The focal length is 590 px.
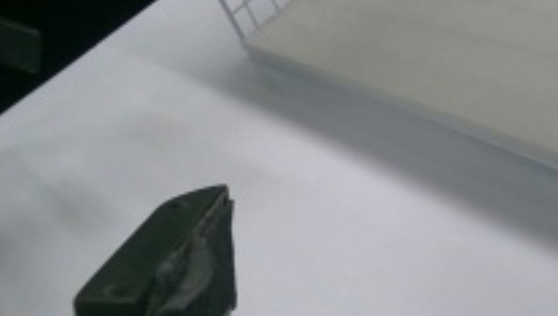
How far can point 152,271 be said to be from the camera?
75 mm

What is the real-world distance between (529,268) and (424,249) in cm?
5.4

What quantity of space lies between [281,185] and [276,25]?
0.166 meters

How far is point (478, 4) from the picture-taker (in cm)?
39.2

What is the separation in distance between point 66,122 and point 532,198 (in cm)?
40.4

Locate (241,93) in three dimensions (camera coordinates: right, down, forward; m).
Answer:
(-0.027, -0.049, 0.463)

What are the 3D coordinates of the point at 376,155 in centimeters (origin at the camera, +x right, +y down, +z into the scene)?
(6.0, -0.2, 35.4)

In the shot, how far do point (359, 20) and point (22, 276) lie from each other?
0.959 ft

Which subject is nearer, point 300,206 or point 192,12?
point 300,206

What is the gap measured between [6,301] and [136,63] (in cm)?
24.5

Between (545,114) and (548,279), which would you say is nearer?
(548,279)

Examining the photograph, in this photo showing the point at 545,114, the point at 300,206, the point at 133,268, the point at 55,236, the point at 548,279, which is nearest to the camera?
the point at 133,268

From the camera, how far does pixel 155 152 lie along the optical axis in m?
0.453

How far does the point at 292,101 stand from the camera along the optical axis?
428mm

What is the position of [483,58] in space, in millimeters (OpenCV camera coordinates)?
(126, -62, 350)

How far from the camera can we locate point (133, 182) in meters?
0.439

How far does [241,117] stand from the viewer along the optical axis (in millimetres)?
440

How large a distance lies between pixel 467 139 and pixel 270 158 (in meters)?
0.131

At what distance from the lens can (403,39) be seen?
15.69 inches

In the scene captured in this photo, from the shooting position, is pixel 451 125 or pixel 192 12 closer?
pixel 451 125

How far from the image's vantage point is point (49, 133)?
1.766 ft

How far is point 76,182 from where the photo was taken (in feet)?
1.533

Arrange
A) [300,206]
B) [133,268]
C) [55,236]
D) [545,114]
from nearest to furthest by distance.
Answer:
[133,268] < [545,114] < [300,206] < [55,236]
